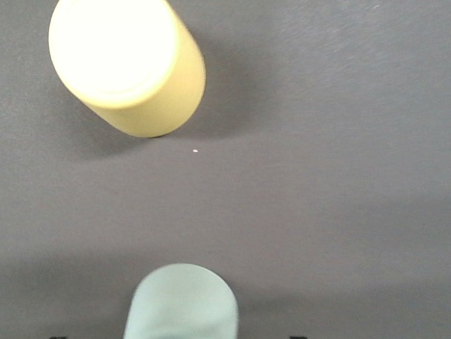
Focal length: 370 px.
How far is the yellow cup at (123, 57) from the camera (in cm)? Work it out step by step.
True size ≈ 5.5 cm
Endpoints: (81, 100), (173, 9)
Apparent size = √((173 − 81)² + (100 − 9)²) = 129 px
Distance = focal length × true size / apparent size = 370 × 5.5 / 129 = 15.8 cm
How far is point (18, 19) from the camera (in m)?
0.233
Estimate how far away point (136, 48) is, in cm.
15.5
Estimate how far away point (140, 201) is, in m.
0.252
